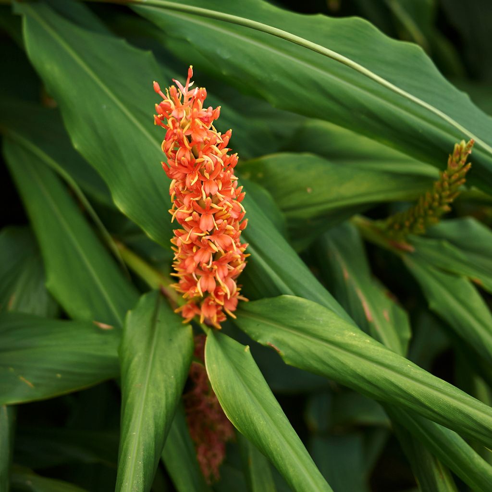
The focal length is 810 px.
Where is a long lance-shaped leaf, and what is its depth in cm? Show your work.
Location: (68, 245)
Endpoints: (6, 139), (117, 325)
Apparent span = √((117 - 6)² + (325 - 139)²) = 217 px
True span ≈ 19.1 cm
Depth = focal length × true span / apparent span = 810 × 19.1 / 217 = 71.3 cm
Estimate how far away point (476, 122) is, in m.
0.65
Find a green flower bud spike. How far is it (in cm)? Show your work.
Location: (433, 198)
Endpoints: (395, 240), (473, 141)
Apparent span = √((473 - 395)² + (240 - 141)²) = 126 px
True span ≈ 10.4 cm
Depth = focal length × true span / apparent span = 810 × 10.4 / 126 = 66.9 cm
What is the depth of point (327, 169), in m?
0.73
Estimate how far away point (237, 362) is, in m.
0.57
